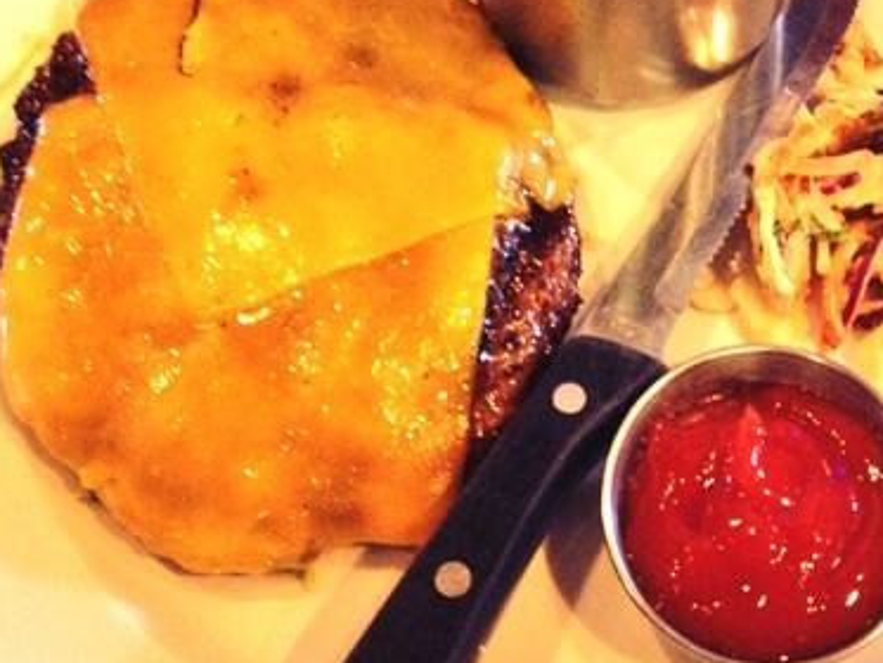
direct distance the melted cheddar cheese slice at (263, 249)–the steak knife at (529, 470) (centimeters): 6.6
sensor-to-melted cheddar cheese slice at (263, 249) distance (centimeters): 49.8
